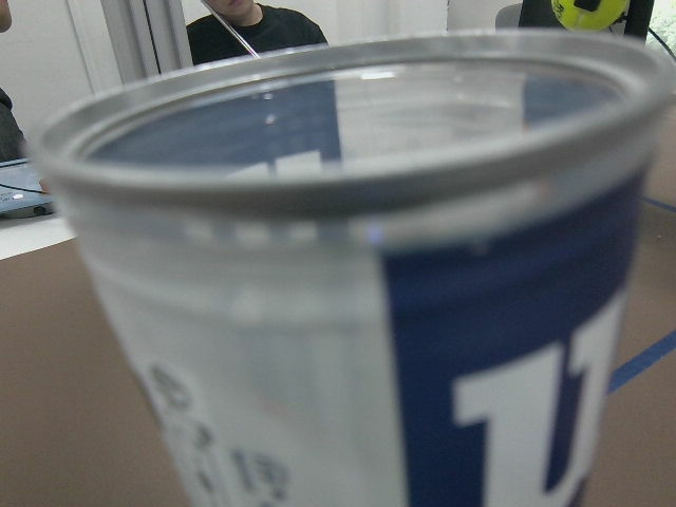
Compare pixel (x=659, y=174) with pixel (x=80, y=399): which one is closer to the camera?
pixel (x=80, y=399)

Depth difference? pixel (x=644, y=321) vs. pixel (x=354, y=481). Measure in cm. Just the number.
20.3

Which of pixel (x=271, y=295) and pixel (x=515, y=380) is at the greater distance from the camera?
pixel (x=515, y=380)

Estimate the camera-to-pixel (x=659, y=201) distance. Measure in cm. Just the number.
49.4

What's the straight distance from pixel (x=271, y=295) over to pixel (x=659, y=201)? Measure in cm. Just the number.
50.1

